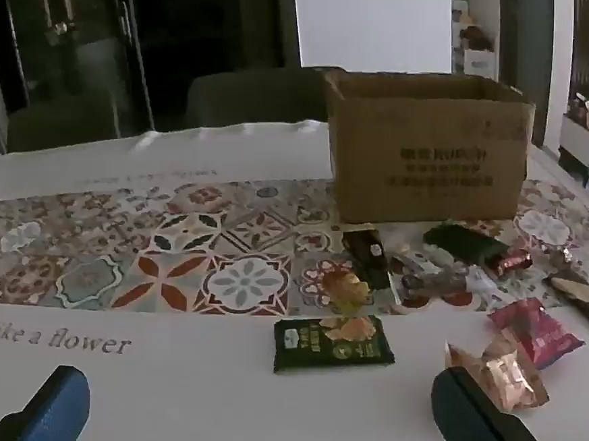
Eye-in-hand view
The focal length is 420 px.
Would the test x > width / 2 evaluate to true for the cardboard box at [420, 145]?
yes
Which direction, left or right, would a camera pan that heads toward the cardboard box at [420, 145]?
right
